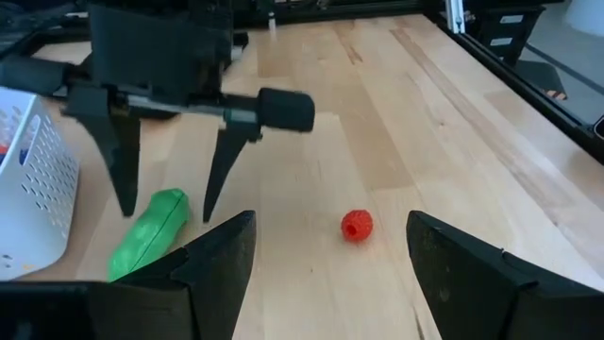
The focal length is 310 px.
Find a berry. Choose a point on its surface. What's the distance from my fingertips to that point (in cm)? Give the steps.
Where the fingertips would meet: at (333, 226), depth ≈ 11.0 cm
Berry: at (357, 225), depth ≈ 23.0 cm
Forward = object depth - fingertip depth = 23.0 - 11.0 = 12.0 cm
Right of the fingertips ≈ 2.9 cm
Down from the fingertips ≈ 2.0 cm
Distance = √(forward² + right² + down²) = √(12.0² + 2.9² + 2.0²) = 12.5 cm
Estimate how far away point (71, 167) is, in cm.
28.9
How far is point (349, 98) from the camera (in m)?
0.39
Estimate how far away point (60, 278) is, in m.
0.22
